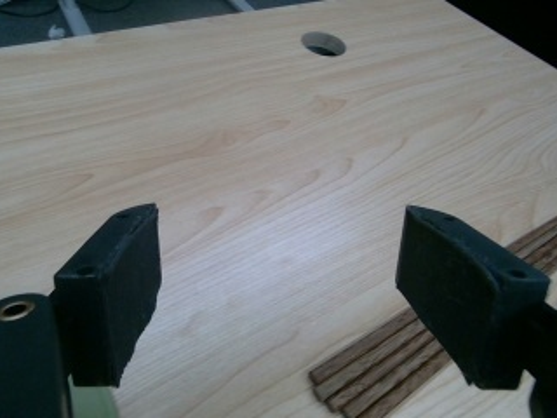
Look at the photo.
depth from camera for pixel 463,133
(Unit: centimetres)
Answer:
36.1
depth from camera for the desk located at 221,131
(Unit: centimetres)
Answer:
29.8
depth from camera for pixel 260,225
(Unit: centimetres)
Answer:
25.0
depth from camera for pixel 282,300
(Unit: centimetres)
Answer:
22.1
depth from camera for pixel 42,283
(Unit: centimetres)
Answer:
19.6
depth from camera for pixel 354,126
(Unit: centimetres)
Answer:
33.6
